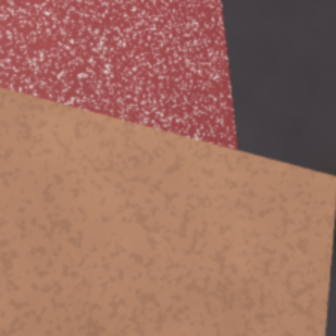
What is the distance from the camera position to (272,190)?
0.864 feet

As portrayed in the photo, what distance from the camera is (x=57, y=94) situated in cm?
27.8

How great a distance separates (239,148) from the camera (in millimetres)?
293

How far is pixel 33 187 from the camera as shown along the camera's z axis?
23.2cm

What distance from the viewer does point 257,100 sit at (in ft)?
1.010

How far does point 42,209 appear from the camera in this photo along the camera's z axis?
0.230 meters
